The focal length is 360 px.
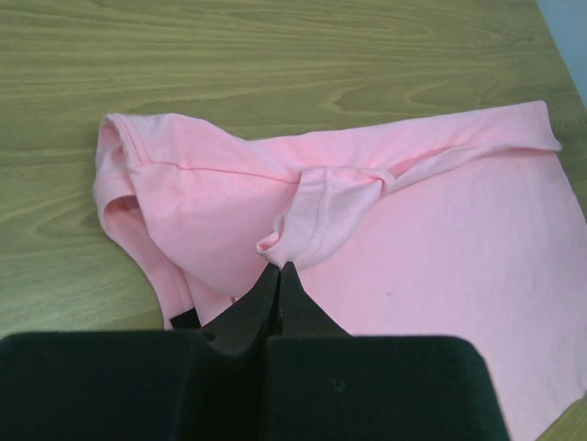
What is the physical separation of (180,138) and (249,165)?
0.053 metres

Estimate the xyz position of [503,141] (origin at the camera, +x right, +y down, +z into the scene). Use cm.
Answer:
(26.9, -11.0, 46.2)

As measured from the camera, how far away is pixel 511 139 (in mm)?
477

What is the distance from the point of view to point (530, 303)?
0.406 metres

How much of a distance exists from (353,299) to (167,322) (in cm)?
14.7

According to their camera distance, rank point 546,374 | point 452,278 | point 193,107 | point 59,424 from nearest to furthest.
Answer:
1. point 59,424
2. point 193,107
3. point 452,278
4. point 546,374

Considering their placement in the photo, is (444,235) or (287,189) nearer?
(287,189)

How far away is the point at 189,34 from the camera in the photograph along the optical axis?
0.299m

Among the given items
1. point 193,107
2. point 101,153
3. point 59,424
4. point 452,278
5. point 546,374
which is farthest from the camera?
point 546,374

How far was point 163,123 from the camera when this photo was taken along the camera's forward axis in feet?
0.791

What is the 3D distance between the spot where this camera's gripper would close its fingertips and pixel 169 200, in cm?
12.0

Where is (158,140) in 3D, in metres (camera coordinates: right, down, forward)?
(-0.091, -0.057, 0.237)

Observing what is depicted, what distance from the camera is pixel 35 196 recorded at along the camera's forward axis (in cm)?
21.7

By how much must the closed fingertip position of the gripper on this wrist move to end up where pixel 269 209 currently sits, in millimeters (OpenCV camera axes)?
(-15, -29, 128)

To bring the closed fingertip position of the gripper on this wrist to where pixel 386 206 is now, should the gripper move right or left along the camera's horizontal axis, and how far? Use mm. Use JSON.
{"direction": "right", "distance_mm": 92}

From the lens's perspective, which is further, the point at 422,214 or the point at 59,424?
the point at 422,214

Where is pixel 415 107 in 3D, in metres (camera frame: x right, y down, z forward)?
(0.137, -0.135, 0.410)

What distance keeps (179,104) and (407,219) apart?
0.230m

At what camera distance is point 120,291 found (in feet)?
0.737

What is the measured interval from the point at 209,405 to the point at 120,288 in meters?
0.209

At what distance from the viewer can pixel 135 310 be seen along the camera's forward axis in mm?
226

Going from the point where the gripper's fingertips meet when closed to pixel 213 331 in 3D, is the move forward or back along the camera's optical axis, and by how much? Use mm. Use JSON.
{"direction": "back", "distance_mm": 71}

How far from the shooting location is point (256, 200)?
273mm

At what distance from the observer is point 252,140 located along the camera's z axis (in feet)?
0.981

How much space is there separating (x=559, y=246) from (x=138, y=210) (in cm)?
50.4

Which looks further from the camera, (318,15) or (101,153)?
(318,15)
